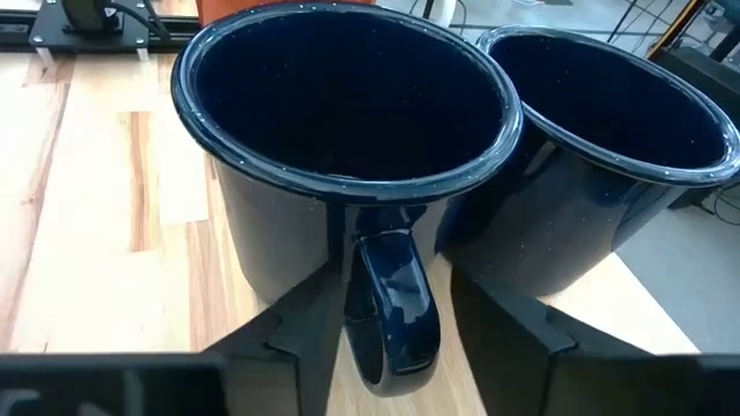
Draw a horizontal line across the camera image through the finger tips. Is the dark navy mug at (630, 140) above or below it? above
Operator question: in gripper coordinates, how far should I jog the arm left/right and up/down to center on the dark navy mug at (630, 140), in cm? right by 10.8 centimeters; up by 2.6 centimeters
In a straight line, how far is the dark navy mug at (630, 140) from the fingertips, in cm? roughly 13.3 centimeters
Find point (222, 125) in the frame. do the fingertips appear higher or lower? lower
